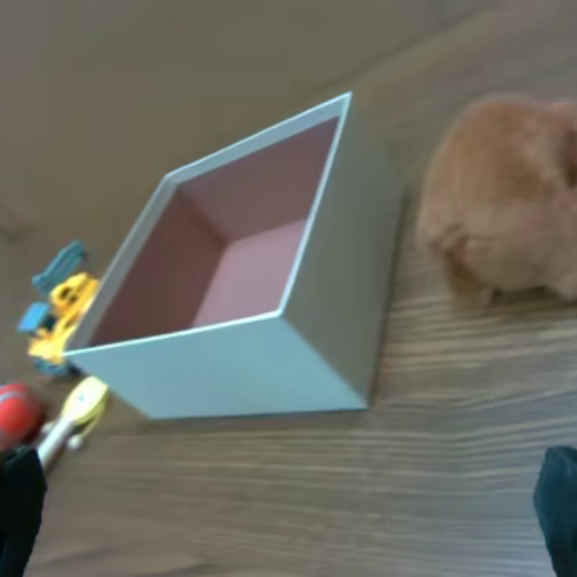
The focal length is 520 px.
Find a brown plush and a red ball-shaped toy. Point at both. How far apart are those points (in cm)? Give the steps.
Brown plush: pixel (515, 202), depth: about 24.3 cm
Red ball-shaped toy: pixel (5, 409), depth: about 46.5 cm
Offset across the image: about 38.9 cm
Depth offset = 46.5 - 24.3 = 22.2 cm
Total distance = sqrt(offset across the image^2 + depth offset^2) = sqrt(38.9^2 + 22.2^2) = 44.8 cm
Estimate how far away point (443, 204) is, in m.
0.263
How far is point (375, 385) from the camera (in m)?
0.298
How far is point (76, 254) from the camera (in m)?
0.545
